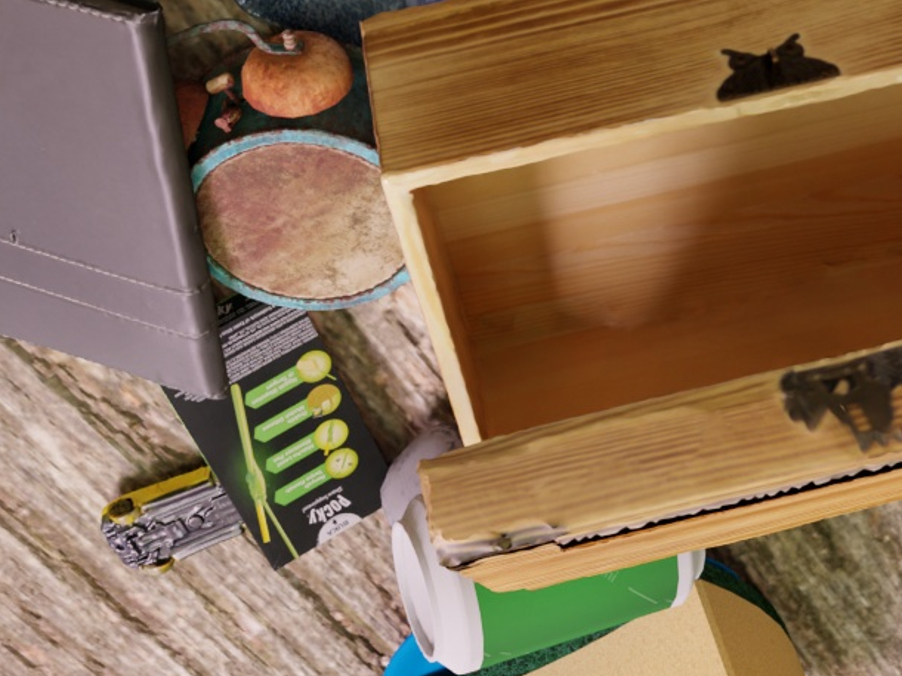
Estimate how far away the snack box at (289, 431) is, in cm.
71.4
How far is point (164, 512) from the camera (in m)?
0.74
